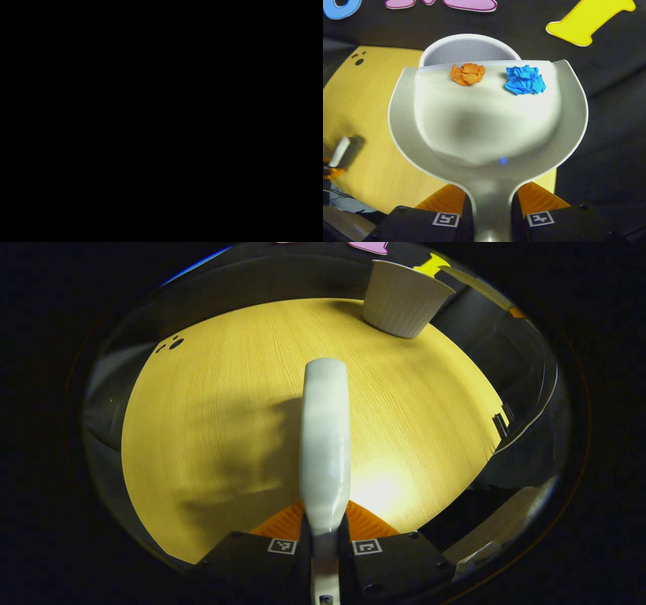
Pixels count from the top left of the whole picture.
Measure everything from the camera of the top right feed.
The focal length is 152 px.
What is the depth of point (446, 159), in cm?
14.8
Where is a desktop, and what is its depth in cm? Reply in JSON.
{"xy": [375, 124], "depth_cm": 40.3}
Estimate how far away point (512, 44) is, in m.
0.462
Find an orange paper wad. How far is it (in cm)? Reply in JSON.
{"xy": [469, 73], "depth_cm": 17.8}
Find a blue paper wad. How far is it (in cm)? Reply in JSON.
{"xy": [524, 79], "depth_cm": 17.1}
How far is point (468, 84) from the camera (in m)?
0.184
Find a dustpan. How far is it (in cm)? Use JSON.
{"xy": [489, 119], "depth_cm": 17.0}
